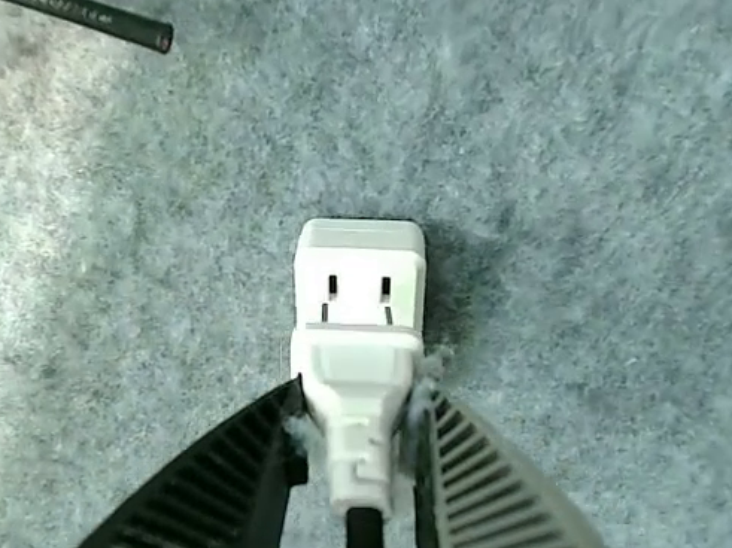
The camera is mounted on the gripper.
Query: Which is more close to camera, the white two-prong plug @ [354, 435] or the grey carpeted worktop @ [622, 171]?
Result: white two-prong plug
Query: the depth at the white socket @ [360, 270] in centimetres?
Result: 14.4
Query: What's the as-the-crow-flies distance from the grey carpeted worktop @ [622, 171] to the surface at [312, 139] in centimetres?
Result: 7.3
